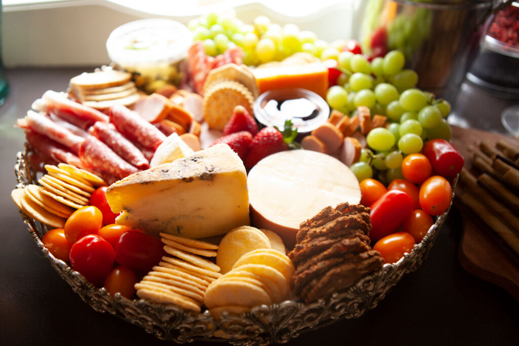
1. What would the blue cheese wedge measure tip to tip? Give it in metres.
0.115
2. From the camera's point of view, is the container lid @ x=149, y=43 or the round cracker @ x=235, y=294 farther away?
container lid
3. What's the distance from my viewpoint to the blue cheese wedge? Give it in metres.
0.460
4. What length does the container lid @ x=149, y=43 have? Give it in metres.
0.103
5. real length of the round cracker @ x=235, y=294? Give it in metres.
0.047
